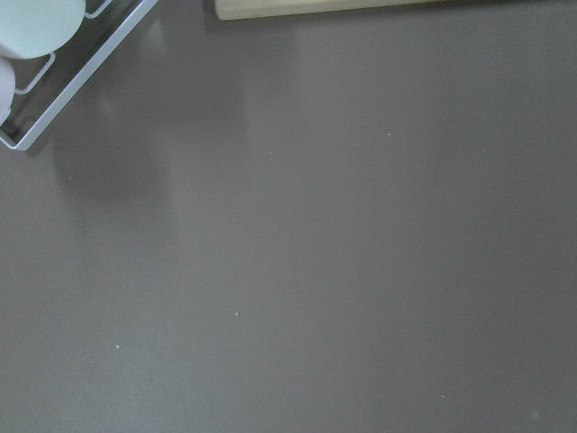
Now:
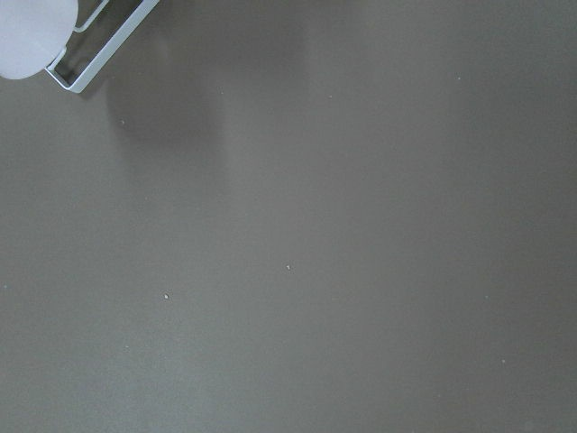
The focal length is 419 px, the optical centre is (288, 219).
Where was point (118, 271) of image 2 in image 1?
[69, 323]
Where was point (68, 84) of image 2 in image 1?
[15, 142]
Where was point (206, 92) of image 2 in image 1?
[150, 149]
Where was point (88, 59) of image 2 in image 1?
[34, 119]
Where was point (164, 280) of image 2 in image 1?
[115, 331]
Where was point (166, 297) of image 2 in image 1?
[117, 346]
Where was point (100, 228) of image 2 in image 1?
[50, 282]
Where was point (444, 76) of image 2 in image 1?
[371, 131]
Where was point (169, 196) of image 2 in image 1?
[118, 249]
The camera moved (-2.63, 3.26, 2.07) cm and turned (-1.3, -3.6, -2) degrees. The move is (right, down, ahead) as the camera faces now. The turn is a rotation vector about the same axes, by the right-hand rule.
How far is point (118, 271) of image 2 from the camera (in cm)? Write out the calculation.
Match in image 1: (69, 323)
Lens distortion: small
Corrected for the turn = (69, 323) rotated by (1.3, 3.6, 2) degrees = (99, 303)
Parallax in y = 303 - 271 = 32 px
Pixels from centre = 303 - 219 = 84 px
Depth = (focal length * move down - pixels from centre * move ahead) / parallax = (419 * 3.26 - 84 * 2.07) / 32 = (1365.94 - 173.88) / 32 = 1192.06 / 32 = 37.3 cm
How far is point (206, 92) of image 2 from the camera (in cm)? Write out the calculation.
Match in image 1: (150, 149)
Lens distortion: small
Corrected for the turn = (150, 149) rotated by (1.3, 3.6, 2) degrees = (181, 136)
Parallax in y = 136 - 92 = 44 px
Pixels from centre = 136 - 219 = -83 px
Depth = (focal length * move down - pixels from centre * move ahead) / parallax = (419 * 3.26 - (-83) * 2.07) / 44 = (1365.94 - (-171.81)) / 44 = 1537.75 / 44 = 34.9 cm
